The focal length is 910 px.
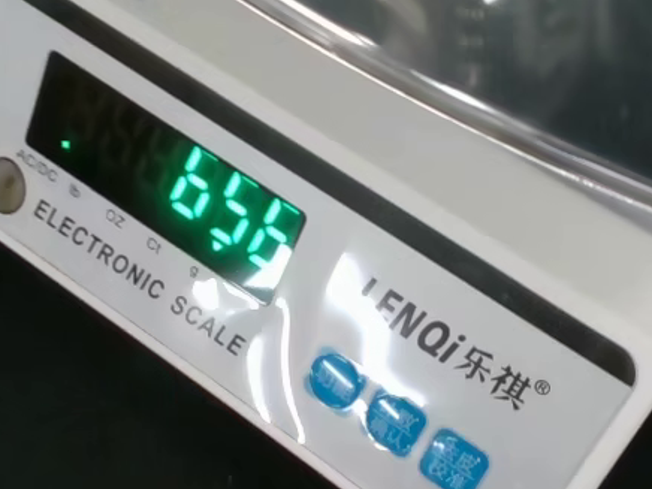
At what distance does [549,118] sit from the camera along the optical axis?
0.17 metres

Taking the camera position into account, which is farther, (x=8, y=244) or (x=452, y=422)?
(x=8, y=244)

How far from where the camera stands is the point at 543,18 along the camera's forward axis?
0.18 metres

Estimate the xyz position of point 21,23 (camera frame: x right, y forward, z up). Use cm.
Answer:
(-7.3, 22.7, 5.3)

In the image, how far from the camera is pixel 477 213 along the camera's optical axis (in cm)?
18.7

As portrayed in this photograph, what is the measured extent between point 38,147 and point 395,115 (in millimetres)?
96

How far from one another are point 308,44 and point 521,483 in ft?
0.34

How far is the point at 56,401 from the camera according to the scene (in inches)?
10.03

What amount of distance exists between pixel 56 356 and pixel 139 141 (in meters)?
0.07

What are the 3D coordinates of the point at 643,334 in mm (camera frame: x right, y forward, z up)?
(62, 176, -18)

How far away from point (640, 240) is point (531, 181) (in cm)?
2.4

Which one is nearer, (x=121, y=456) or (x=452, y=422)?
(x=452, y=422)

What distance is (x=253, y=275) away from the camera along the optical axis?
0.21 meters

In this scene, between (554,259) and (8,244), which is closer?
(554,259)

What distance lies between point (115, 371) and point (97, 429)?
1.6 centimetres

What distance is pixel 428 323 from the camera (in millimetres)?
195

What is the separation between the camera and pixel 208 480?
0.24m

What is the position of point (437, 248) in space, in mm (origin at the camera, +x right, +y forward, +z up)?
(23, 191, -1)

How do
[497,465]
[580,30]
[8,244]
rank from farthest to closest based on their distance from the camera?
1. [8,244]
2. [497,465]
3. [580,30]

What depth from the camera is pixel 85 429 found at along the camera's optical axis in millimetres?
251

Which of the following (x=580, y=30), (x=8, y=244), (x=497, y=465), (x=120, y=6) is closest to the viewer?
(x=580, y=30)

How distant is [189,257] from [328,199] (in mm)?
41

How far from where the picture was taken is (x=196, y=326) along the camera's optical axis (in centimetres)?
22.3
